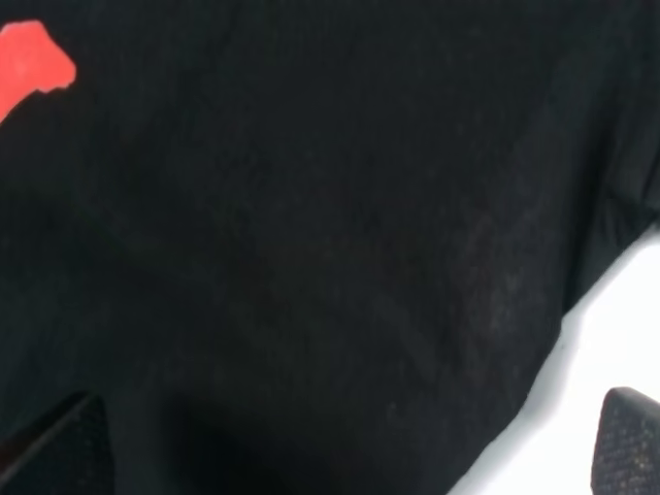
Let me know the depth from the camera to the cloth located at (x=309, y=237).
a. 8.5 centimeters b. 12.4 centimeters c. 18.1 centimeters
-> b
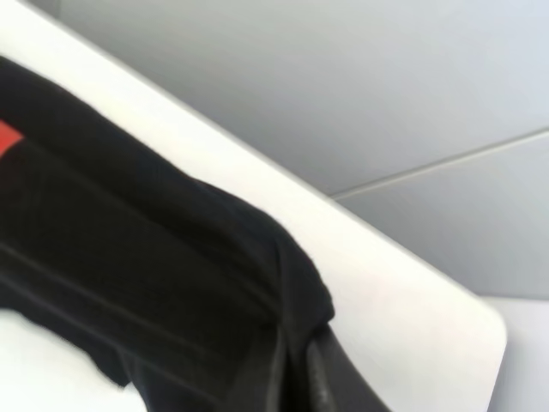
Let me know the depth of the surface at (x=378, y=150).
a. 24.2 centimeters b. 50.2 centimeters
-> b
